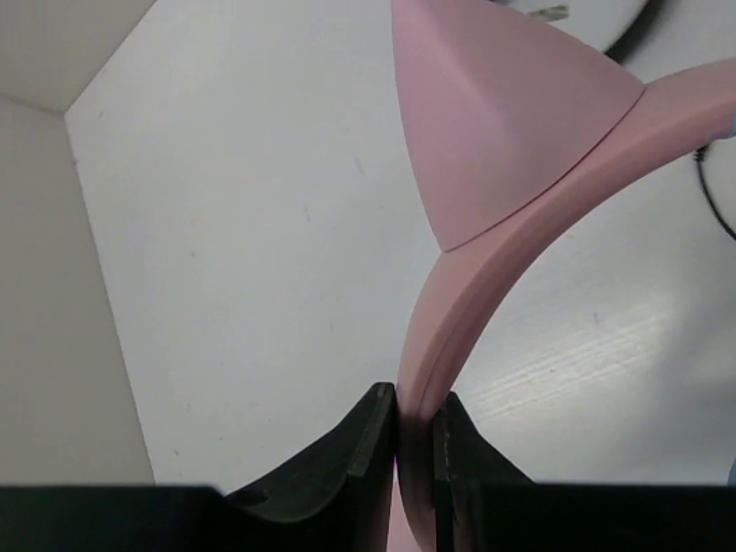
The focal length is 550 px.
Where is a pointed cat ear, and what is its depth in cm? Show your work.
Pixel: (506, 98)
Endpoints: (405, 128), (642, 83)
Size in the image = √((642 − 405)² + (128 − 83)²) = 241 px
Physical size ≈ 4.6 cm
Distance from the camera = focal length × physical size / size in the image = 550 × 4.6 / 241 = 10.5 cm
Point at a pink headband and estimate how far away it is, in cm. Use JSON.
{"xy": [530, 128], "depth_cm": 9.8}
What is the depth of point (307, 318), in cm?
46.8
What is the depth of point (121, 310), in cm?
60.4
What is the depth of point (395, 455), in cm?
13.1
